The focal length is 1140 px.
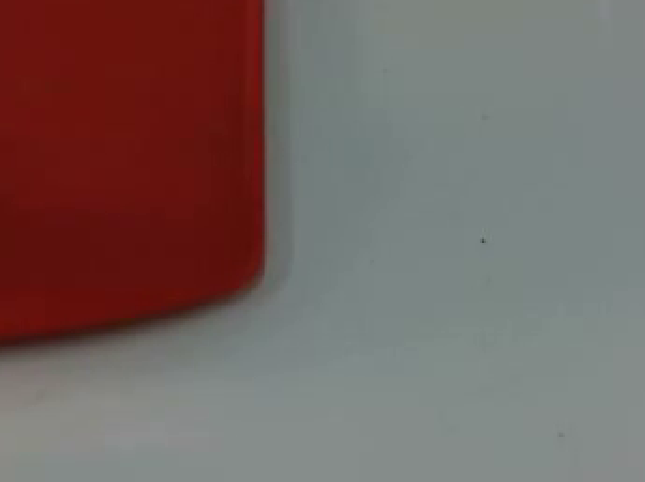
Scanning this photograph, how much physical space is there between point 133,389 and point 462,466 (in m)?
0.14

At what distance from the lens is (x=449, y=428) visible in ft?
1.50

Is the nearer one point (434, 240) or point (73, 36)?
point (434, 240)

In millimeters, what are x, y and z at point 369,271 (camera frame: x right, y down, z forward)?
(21, 14, 522)

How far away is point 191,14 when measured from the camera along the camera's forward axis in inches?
26.29

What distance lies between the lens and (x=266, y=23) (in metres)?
0.66

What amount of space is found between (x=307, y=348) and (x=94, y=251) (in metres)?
0.12

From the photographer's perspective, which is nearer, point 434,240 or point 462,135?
point 434,240

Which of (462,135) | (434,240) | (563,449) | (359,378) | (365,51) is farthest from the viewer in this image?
(365,51)

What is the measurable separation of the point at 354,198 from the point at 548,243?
3.83 inches

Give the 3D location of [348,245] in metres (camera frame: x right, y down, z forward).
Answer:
(0.012, 0.002, 0.534)

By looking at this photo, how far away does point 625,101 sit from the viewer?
1.922 ft

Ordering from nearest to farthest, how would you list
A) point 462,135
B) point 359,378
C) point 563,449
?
1. point 563,449
2. point 359,378
3. point 462,135

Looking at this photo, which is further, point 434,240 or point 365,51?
point 365,51

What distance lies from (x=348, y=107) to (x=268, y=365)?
0.17m

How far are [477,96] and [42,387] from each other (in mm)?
267

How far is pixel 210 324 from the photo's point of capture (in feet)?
1.67

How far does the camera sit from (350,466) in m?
0.45

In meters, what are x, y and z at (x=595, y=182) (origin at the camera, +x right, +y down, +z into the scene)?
(0.132, -0.028, 0.548)

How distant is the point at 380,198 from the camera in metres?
0.55

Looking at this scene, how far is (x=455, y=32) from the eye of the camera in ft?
2.09

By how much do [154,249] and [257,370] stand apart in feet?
0.29

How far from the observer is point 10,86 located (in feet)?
2.08
